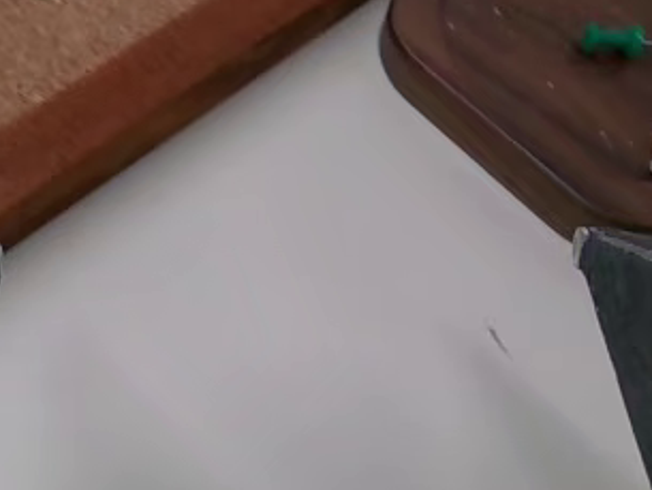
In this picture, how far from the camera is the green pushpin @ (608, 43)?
0.212 metres
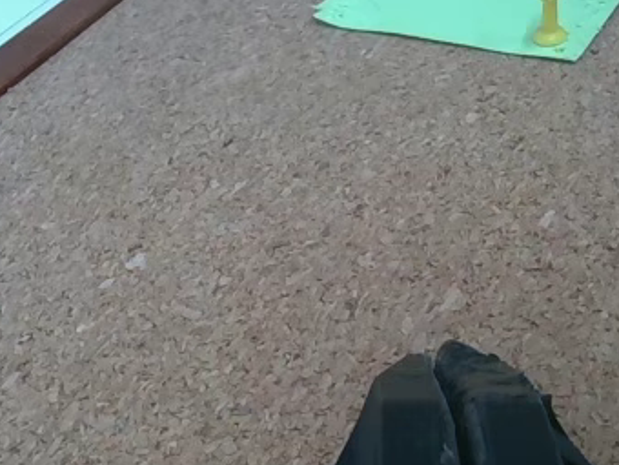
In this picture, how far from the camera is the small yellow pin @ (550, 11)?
0.170 metres
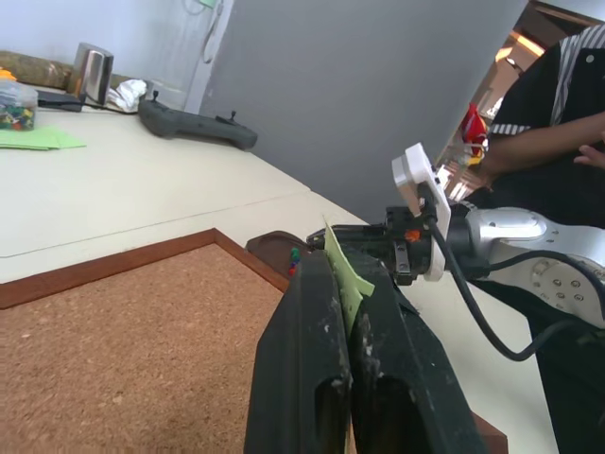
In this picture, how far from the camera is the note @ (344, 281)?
0.076 metres
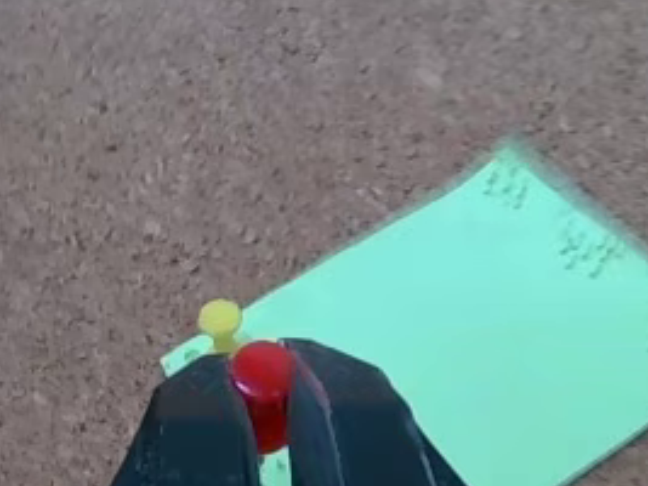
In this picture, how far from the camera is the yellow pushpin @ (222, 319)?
0.149 metres
